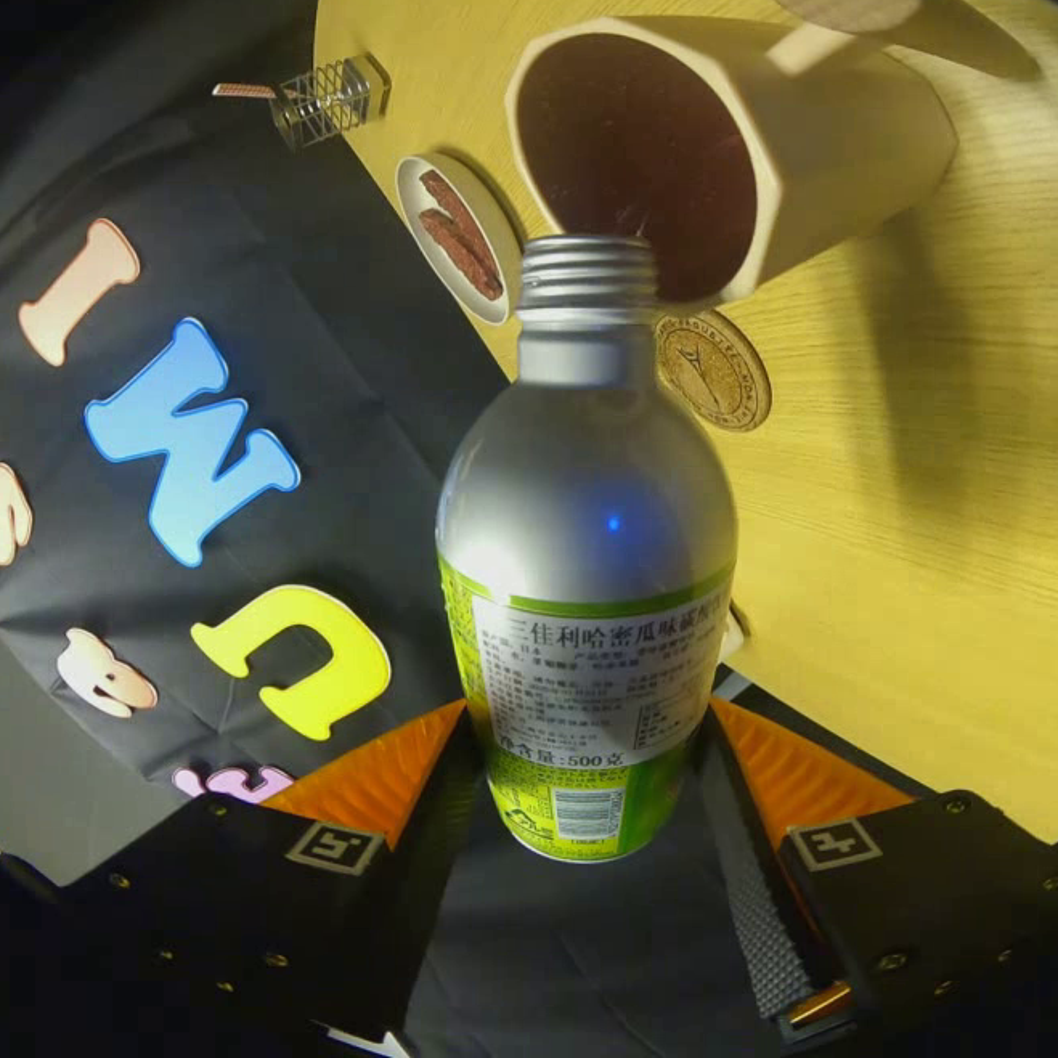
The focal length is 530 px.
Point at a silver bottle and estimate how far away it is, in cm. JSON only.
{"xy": [588, 546], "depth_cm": 8.6}
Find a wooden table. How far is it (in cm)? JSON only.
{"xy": [1039, 512], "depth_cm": 18.8}
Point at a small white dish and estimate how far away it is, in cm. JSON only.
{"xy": [459, 241], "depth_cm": 44.2}
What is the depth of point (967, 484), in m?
0.223
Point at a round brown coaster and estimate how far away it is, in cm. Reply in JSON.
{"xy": [713, 370], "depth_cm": 33.4}
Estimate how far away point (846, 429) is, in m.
0.277
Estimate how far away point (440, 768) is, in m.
0.108
